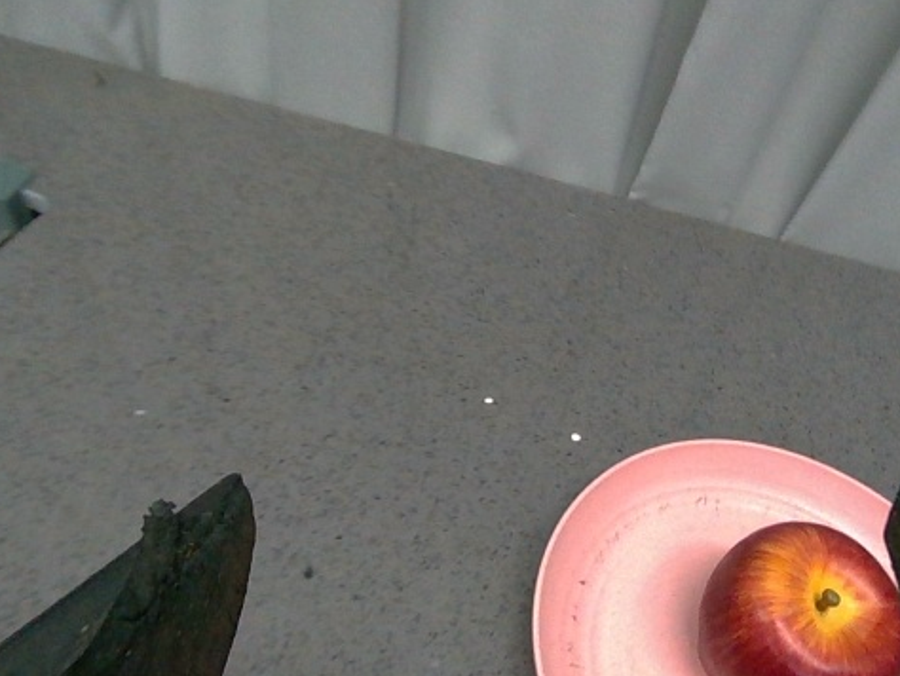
**teleop check: sideways distance from claw to the apple?**
right by 10.6 centimeters

**Camera distance of the apple?**
28.0 centimeters

